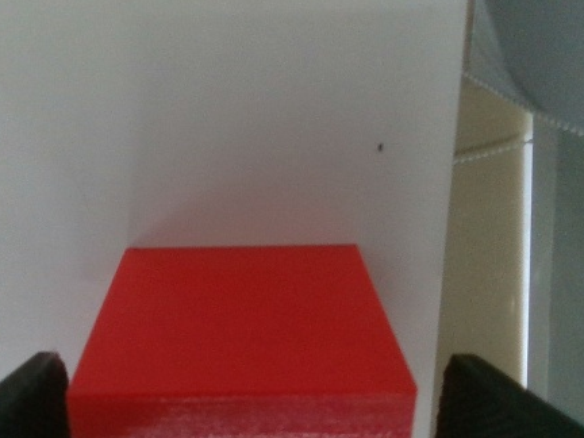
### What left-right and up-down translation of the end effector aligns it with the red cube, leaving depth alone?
It needs 0 cm to the left and 2 cm up.

